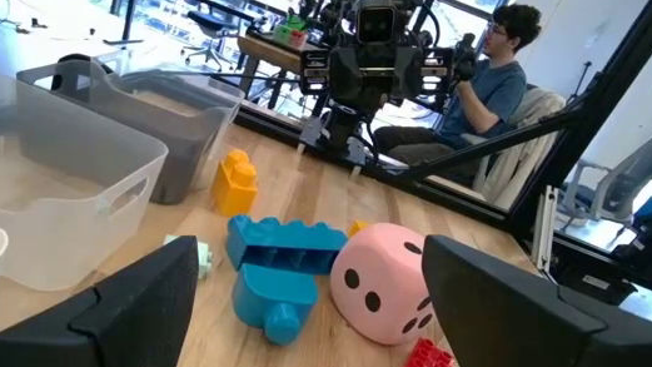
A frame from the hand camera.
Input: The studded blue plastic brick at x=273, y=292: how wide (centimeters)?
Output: Around 6.2 centimeters
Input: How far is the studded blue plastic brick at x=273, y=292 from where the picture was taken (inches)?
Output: Around 12.4 inches
